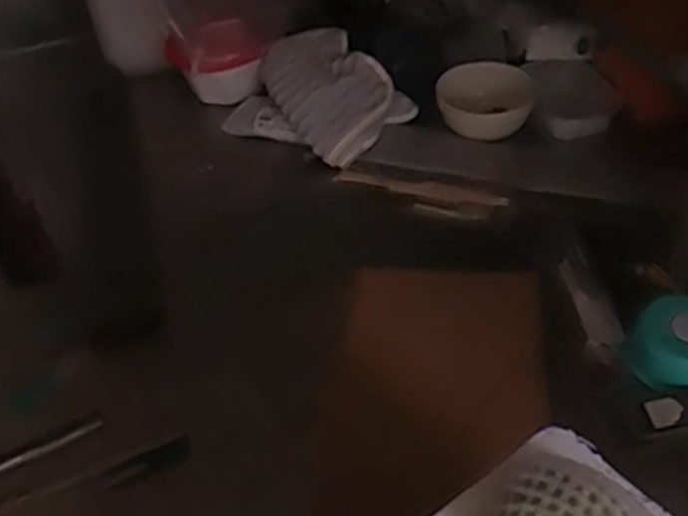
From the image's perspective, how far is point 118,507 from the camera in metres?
1.372

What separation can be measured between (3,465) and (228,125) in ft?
3.067

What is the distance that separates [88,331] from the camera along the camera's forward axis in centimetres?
168.5

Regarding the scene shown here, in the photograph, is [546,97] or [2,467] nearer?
[546,97]

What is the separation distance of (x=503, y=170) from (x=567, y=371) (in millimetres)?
276

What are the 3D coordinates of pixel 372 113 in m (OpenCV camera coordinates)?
(0.032, -0.164, 0.868)

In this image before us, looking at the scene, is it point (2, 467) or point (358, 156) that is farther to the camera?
point (2, 467)

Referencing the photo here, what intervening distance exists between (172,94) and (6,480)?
86.2 cm

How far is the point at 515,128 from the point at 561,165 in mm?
69

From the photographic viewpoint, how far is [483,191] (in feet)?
2.647

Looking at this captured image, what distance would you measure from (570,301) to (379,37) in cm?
41.5

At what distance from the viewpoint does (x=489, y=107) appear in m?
0.880

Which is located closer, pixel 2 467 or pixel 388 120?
pixel 388 120

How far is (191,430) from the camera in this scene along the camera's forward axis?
1.388 meters

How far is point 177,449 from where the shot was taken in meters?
1.396

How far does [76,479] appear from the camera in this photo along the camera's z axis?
4.681 ft

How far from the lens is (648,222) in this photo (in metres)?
0.725

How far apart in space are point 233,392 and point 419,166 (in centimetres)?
67.1

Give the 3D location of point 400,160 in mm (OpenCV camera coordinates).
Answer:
(64, -112, 875)

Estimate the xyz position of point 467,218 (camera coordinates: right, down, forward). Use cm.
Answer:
(13.1, -4.2, 80.8)

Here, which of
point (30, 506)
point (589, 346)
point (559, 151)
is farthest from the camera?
point (30, 506)

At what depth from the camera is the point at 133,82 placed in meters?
1.011

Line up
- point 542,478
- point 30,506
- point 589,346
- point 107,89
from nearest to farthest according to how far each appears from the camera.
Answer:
point 542,478 → point 589,346 → point 107,89 → point 30,506
